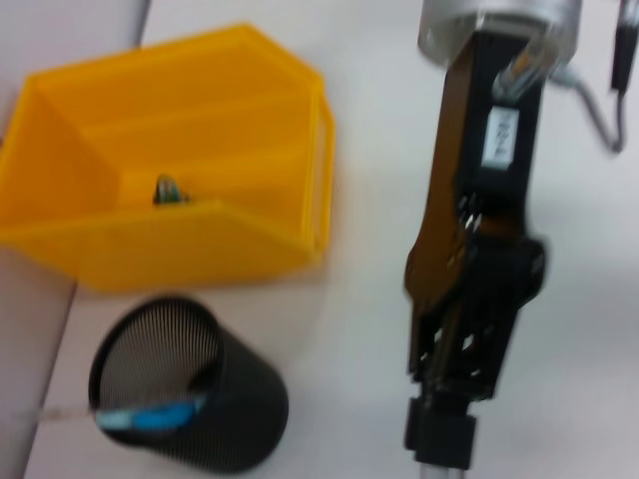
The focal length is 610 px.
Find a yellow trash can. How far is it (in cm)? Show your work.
Location: (221, 112)
Edges: (157, 47), (174, 286)
Apparent size = √((174 - 157)² + (286 - 47)²) = 240 px
True size ≈ 17.5 cm
Distance from the camera = focal length · true size / apparent size = 610 · 17.5 / 240 = 44.5 cm
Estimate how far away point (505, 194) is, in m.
0.238
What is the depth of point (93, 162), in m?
0.510
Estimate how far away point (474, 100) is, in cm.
24.3
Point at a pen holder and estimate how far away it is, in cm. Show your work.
Location: (170, 351)
Edges: (97, 354), (287, 411)
Apparent size = √((287 - 97)² + (411 - 354)²) = 198 px
True size ≈ 12.5 cm
Distance from the camera = focal length · true size / apparent size = 610 · 12.5 / 198 = 38.5 cm
